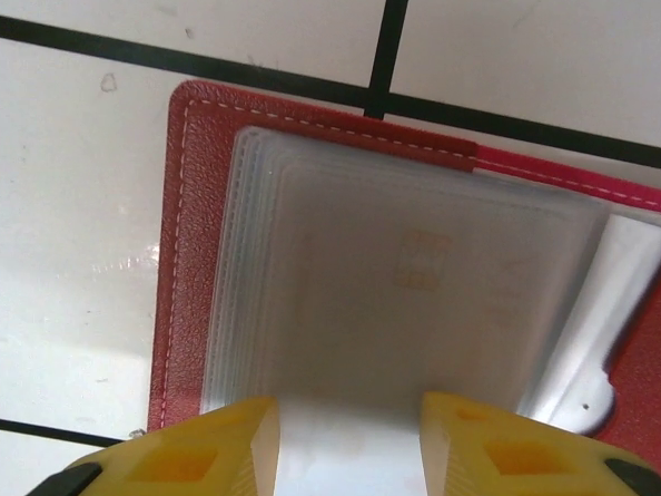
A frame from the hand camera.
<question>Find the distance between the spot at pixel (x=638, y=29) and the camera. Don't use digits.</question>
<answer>three inches</answer>
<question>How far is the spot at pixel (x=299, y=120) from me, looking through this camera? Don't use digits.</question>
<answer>three inches</answer>
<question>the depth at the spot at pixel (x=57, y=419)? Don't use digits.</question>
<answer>five inches</answer>
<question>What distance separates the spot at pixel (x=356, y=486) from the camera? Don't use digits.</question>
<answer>four inches</answer>
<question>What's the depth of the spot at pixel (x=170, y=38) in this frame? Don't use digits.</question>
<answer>three inches</answer>
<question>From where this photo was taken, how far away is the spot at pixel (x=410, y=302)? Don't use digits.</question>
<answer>three inches</answer>
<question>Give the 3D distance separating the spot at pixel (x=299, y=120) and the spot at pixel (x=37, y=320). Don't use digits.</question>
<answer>three inches</answer>
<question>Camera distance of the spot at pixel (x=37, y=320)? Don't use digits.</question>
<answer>four inches</answer>
